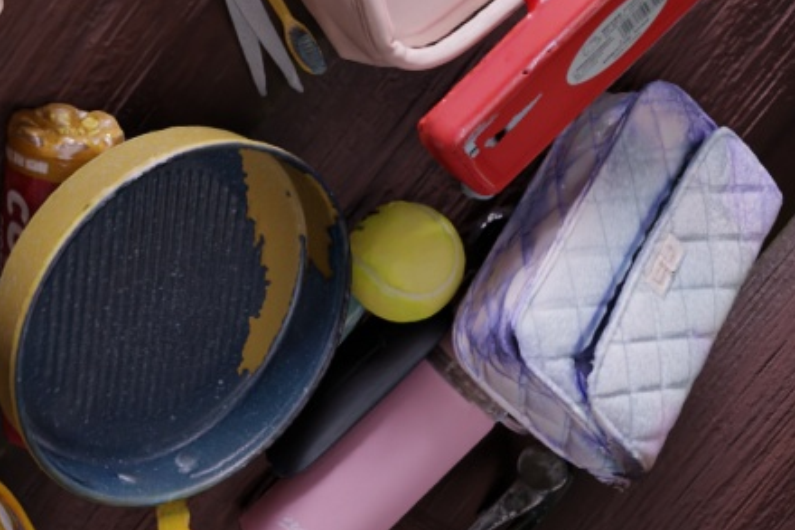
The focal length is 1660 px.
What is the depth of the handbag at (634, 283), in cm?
89.5
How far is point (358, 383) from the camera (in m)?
0.913
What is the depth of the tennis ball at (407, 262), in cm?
89.5
